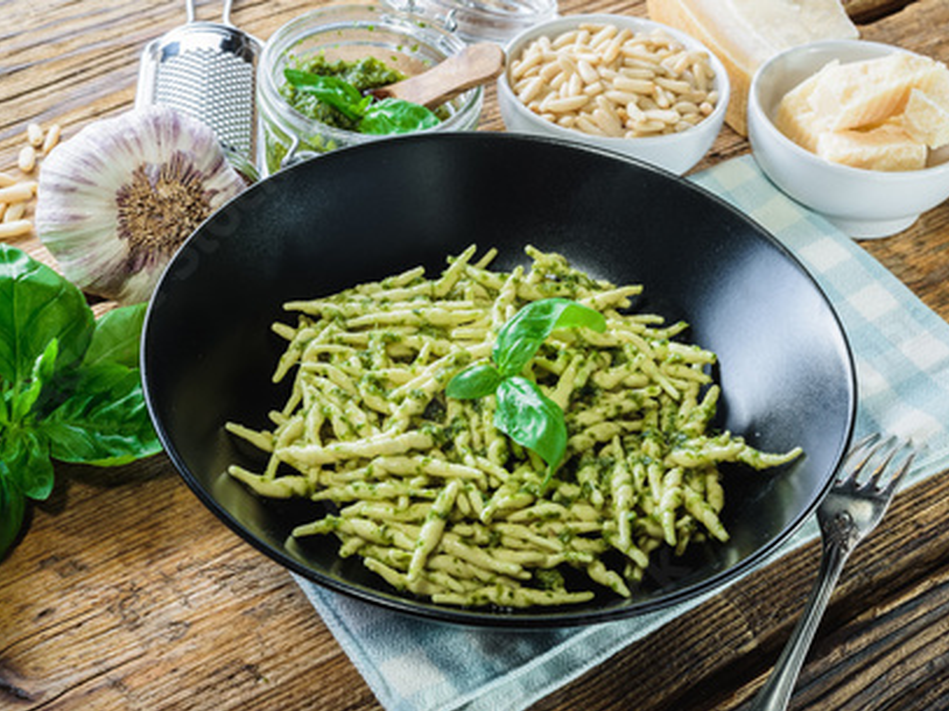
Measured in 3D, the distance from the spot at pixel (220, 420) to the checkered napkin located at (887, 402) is 25 centimeters.
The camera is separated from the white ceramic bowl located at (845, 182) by 63 centimeters.
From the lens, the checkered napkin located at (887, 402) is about 59 centimeters away.
